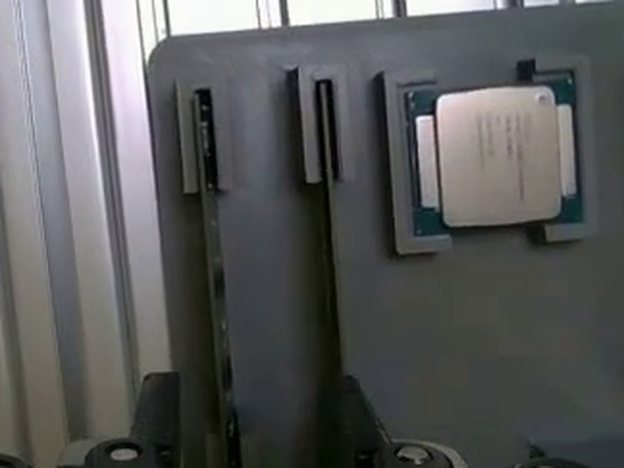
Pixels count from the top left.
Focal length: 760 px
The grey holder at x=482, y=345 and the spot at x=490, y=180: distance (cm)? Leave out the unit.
5.7
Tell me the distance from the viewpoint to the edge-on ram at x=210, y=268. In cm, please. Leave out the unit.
23.6
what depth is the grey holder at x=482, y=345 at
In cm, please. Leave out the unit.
26.6
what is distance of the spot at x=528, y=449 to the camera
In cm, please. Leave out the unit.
27.3
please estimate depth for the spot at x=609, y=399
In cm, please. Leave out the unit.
27.5
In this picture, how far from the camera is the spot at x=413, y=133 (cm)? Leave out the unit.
24.4
